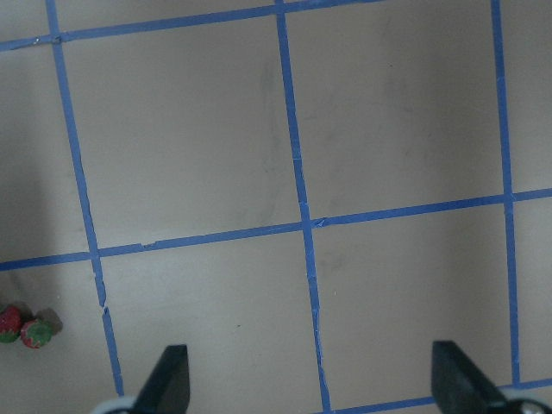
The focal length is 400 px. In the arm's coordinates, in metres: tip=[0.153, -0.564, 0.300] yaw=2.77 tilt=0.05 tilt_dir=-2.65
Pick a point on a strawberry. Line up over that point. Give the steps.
Strawberry: pixel (10, 318)
Spot straight below the gripper: (281, 242)
Offset right in the image ≈ -0.303 m
Offset up in the image ≈ -0.075 m
Image right, in the arm's axes = (cos(yaw), sin(yaw)) = (cos(2.77), sin(2.77)) = (-0.932, 0.363)
Image up, in the arm's axes = (-sin(yaw), cos(yaw)) = (-0.363, -0.932)
Move = offset right · image right + offset up · image up = -0.303 · (-0.932, 0.363) + (-0.075) · (-0.363, -0.932) = (0.310, -0.040) m
Goal = tip + move = (0.153, -0.564) + (0.310, -0.040) = (0.463, -0.604) m
Distance to move = √(0.310² + (-0.040)²) = 0.313 m
Lined up to begin with (within 0.02 m)? 0.313 ≥ 0.02, so no
